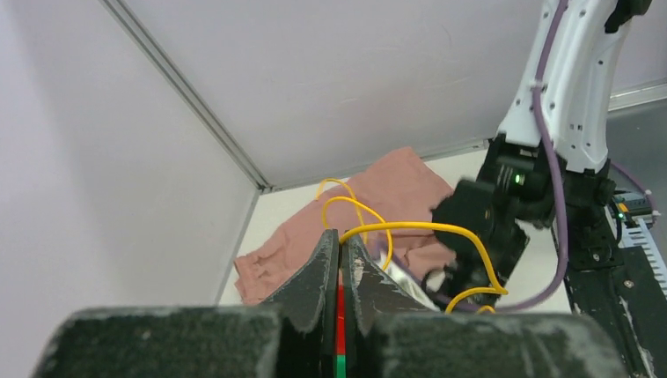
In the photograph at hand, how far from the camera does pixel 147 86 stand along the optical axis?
2.786ft

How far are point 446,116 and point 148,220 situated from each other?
691mm

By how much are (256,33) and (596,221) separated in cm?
73.0

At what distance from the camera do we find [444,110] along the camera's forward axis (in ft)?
2.85

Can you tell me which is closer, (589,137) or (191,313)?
(191,313)

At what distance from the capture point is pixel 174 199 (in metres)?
0.86

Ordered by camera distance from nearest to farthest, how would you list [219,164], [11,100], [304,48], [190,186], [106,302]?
[11,100], [106,302], [304,48], [190,186], [219,164]

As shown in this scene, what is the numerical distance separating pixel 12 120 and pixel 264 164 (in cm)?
58.2

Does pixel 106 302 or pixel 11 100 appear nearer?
pixel 11 100

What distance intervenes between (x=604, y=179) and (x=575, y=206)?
57mm

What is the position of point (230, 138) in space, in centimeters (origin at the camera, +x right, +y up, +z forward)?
(-27.9, 13.6, 103.8)

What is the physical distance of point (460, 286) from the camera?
37.1cm

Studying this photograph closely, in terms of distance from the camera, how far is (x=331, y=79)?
86.2 cm

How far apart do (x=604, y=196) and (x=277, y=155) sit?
77.0 cm

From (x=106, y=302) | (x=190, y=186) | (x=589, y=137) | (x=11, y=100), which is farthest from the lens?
(x=190, y=186)

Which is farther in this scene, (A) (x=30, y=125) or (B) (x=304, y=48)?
(B) (x=304, y=48)

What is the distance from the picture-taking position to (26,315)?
57.3 cm

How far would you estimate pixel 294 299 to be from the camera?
8.2 cm

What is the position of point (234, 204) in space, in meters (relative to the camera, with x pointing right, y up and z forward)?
(-0.266, -0.042, 1.035)

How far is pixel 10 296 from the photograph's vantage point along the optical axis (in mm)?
561

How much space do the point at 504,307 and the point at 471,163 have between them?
33.9cm

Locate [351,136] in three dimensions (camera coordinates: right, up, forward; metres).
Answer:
(0.046, 0.135, 0.970)

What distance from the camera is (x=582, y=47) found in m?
0.37
